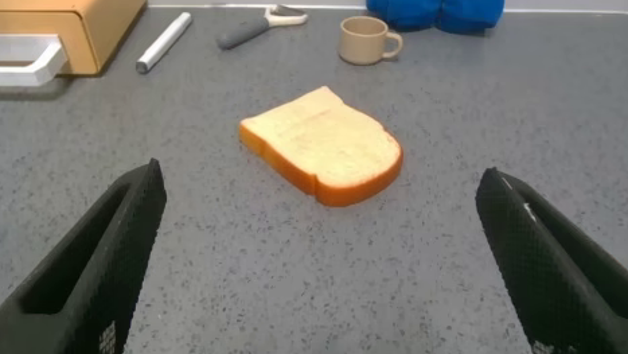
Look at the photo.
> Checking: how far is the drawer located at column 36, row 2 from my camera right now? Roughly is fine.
Approx. 47 cm.
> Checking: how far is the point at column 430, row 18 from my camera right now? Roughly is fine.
Approx. 60 cm.
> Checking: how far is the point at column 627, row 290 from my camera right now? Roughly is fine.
Approx. 8 cm.
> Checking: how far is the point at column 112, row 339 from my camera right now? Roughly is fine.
Approx. 8 cm.
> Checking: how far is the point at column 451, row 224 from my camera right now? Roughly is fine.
Approx. 35 cm.
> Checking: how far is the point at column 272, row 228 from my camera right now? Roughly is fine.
Approx. 34 cm.
